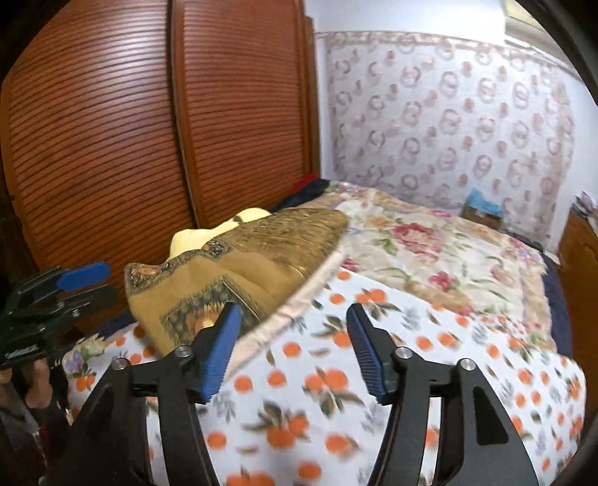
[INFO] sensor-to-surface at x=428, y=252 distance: 33 in
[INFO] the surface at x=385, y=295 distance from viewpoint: 12 in
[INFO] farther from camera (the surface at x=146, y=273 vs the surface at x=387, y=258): The surface at x=387, y=258
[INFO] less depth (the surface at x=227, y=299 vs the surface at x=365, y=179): The surface at x=227, y=299
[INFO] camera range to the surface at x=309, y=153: 48 in
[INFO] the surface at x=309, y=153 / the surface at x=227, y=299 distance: 45 in
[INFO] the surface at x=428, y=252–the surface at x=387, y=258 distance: 8 in
